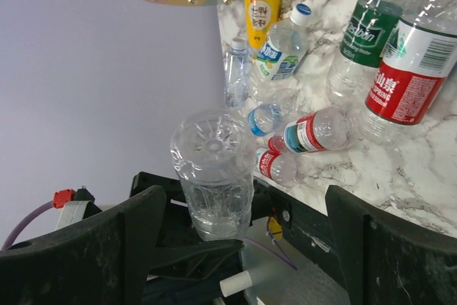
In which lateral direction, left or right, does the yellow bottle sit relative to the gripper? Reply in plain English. From the hand's current position, the yellow bottle is to the right.
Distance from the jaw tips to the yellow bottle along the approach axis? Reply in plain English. Along the tool axis, the yellow bottle sits beyond the tool tip by 17.2 inches.
